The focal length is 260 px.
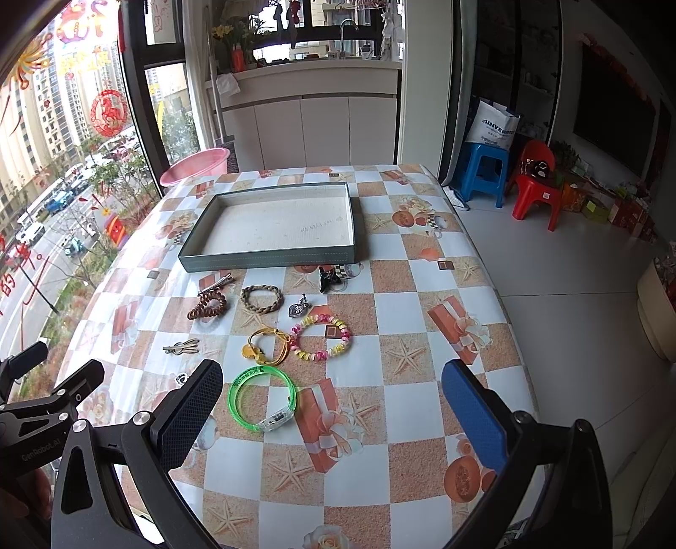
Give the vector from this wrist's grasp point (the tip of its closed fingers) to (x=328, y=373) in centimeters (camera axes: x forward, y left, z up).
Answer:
(15.3, 0.4, -6.0)

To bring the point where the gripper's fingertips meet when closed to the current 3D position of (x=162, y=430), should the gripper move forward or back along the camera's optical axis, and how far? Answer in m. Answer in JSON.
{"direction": "back", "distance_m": 0.070}

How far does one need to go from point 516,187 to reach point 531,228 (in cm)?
41.2

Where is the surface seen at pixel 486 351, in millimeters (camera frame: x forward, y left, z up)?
(278, -196, -80)

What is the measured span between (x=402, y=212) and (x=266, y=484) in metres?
0.487

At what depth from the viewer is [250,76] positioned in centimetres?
108.3

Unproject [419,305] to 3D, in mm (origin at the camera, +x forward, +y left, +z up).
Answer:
(337, -119, -23)

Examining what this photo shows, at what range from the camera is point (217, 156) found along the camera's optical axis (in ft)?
3.876

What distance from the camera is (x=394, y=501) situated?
0.183m

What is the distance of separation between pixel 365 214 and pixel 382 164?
1308 millimetres

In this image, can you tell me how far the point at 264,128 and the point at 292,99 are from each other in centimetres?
26.6

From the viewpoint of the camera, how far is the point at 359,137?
1.422m

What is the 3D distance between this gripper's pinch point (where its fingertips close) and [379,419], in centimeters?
16.0

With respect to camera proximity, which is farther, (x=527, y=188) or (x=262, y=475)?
(x=527, y=188)

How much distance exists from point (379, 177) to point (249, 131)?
49.41 inches

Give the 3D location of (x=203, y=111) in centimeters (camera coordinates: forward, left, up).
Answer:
(121.4, 80.8, 112.2)

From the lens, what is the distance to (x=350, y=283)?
369 millimetres

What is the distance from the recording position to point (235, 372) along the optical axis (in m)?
0.284

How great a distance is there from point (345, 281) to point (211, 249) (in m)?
0.254

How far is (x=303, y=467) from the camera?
0.212 meters

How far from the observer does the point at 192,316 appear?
0.322 m

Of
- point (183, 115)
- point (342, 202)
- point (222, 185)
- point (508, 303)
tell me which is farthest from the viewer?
point (183, 115)

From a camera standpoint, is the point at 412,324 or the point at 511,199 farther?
the point at 511,199

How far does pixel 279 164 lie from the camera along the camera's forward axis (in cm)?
158.3

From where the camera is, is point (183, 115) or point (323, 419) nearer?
point (323, 419)

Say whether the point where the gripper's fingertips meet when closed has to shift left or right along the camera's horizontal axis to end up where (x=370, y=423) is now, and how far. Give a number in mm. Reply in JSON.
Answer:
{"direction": "right", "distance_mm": 40}

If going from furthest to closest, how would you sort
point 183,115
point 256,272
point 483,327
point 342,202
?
point 183,115 > point 342,202 > point 256,272 > point 483,327
